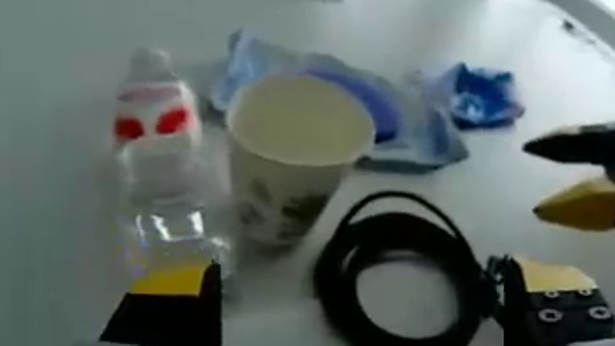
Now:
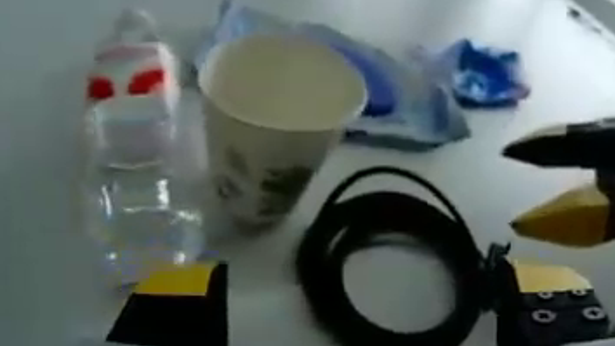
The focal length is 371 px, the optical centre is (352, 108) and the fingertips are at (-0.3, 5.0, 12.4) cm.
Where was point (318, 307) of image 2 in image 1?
[334, 317]
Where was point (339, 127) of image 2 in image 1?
[351, 160]
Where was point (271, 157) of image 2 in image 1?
[291, 187]
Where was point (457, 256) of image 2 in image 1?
[459, 270]
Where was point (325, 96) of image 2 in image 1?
[337, 132]
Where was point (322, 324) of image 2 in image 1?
[338, 332]
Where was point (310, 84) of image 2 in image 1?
[322, 121]
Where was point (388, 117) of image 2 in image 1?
[391, 142]
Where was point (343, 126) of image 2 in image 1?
[354, 158]
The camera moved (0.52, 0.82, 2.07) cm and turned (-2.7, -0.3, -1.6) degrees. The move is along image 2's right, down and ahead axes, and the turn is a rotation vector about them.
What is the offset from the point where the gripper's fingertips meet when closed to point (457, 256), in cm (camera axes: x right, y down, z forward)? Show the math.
Match in image 1: (459, 270)
Lens distortion: too large to triangulate
Estimated depth ≈ 20.2 cm
Right of the camera ≈ 6.3 cm
Down from the camera ≈ 8.8 cm
From the fingertips = (right, down, depth) − fingertips = (6.3, 8.8, 20.2) − (-0.3, 5.0, 12.4) = (6.6, 3.8, 7.8) cm
Between the fingers? no
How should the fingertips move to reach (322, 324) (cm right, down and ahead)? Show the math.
Match in image 1: (338, 332)
Lens distortion: too large to triangulate
Estimated depth ≈ 15.3 cm
Right of the camera ≈ -1.4 cm
Down from the camera ≈ 10.1 cm
From the fingertips = (right, down, depth) − fingertips = (-1.4, 10.1, 15.3) − (-0.3, 5.0, 12.4) = (-1.1, 5.1, 2.9) cm
Between the fingers? no
